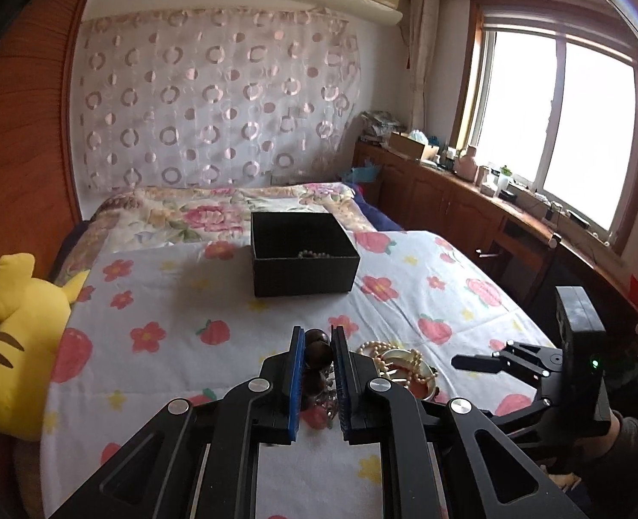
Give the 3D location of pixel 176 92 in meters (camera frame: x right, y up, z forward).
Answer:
(-1.013, 1.205, 1.402)

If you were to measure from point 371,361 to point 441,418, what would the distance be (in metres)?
0.037

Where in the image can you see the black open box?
(302, 252)

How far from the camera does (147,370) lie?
7.78 inches

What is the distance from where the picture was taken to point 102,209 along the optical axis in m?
0.942

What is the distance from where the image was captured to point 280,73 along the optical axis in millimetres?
1625

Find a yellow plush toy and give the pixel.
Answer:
(16, 342)

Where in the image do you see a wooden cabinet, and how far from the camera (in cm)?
[469, 200], 130.6 cm

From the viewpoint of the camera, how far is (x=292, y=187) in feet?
4.667

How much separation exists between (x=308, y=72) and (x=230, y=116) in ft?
2.268

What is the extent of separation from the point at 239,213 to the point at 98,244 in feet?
2.044

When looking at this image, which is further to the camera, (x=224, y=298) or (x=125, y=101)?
(x=125, y=101)

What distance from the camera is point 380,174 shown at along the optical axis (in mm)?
1982

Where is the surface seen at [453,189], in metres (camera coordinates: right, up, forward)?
(0.810, 0.426, 1.404)

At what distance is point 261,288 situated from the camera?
0.993ft

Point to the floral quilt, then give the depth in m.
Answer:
(191, 213), 1.055 m

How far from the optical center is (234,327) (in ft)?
0.873

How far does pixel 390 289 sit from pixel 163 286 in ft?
1.012

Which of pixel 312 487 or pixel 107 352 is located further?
pixel 107 352

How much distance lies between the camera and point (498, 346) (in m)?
0.286

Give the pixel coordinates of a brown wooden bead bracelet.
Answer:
(318, 353)

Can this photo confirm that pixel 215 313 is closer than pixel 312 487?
No
